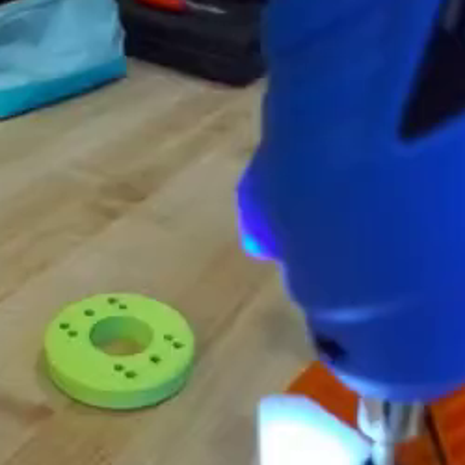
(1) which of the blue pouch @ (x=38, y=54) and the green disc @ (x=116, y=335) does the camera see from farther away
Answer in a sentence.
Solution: Between the blue pouch @ (x=38, y=54) and the green disc @ (x=116, y=335), the more distant from the lens is the blue pouch.
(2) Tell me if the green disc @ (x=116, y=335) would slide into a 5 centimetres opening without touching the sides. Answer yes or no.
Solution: no
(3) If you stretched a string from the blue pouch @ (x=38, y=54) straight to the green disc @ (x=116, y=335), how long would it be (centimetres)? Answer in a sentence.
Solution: Going straight from the blue pouch @ (x=38, y=54) to the green disc @ (x=116, y=335) covers 40.4 centimetres.
